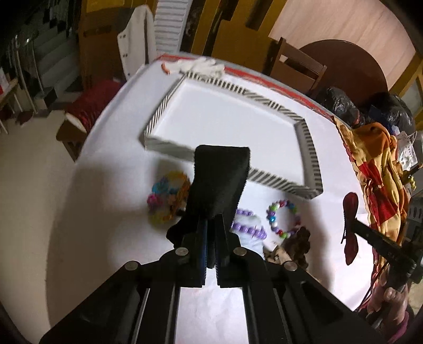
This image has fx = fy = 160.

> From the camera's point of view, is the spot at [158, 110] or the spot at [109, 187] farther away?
The spot at [158, 110]
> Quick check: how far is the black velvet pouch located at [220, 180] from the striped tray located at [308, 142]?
32.2 centimeters
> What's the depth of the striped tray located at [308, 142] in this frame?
33.9 centimeters
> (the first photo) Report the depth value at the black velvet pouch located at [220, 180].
12.8 centimeters
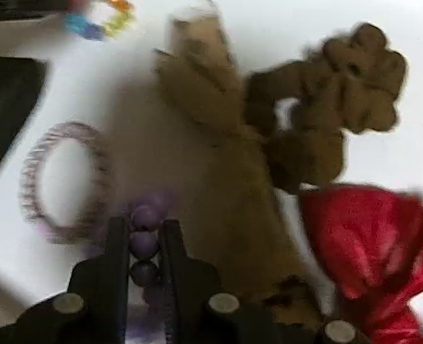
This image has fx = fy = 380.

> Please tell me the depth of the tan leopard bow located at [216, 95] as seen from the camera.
14.1 centimeters
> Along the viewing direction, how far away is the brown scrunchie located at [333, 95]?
14.1 centimeters
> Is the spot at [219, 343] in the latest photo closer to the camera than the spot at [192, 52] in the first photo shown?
Yep
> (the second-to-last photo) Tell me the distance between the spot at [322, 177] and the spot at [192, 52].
101.5 centimeters
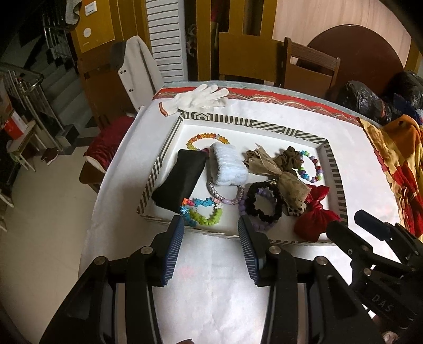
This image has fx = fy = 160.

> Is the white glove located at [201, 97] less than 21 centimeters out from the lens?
Nope
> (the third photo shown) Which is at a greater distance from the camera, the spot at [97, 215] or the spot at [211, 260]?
The spot at [97, 215]
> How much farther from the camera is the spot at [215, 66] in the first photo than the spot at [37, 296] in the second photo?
26.3 centimeters
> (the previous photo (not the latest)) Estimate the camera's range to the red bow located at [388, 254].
11.9 centimeters
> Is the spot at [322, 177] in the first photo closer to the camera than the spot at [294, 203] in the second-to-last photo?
Nope
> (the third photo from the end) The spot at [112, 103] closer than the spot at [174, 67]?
Yep
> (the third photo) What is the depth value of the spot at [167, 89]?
45.2 centimeters
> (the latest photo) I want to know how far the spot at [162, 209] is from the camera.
23.8 centimeters
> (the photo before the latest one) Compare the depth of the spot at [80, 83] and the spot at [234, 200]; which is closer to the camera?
The spot at [234, 200]
